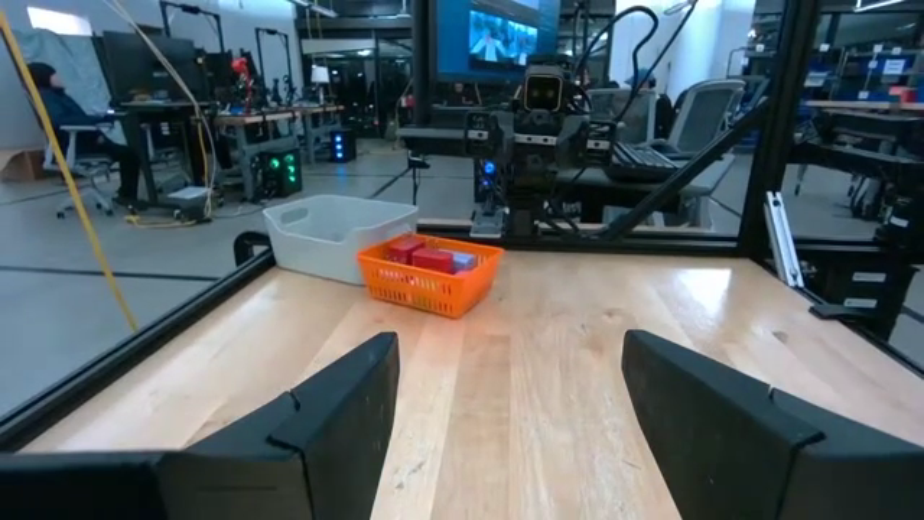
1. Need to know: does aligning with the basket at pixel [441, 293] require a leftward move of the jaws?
Yes
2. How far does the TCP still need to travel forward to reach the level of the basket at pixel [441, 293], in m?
0.38m
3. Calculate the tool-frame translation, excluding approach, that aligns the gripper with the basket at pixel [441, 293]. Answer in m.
Left 0.04m and down 0.15m
